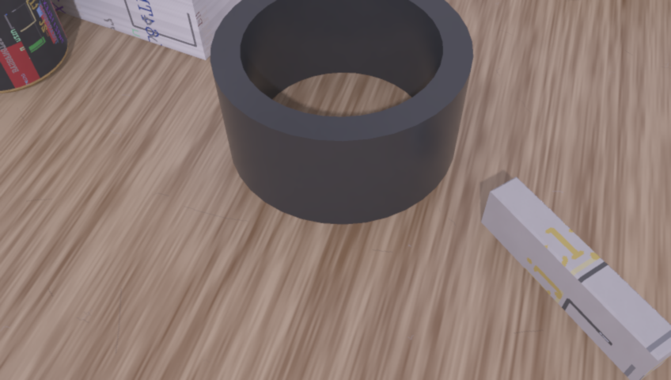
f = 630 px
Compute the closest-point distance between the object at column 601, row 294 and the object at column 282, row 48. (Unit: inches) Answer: 0.9
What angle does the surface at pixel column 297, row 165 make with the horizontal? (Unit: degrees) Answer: 90
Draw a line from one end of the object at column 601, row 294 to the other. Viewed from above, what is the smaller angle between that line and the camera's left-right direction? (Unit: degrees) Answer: 58
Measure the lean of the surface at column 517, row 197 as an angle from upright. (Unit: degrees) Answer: 90
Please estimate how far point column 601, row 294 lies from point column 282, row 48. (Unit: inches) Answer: 6.3
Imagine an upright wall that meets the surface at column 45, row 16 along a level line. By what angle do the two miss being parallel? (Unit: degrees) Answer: 0
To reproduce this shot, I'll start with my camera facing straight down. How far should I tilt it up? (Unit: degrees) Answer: 38
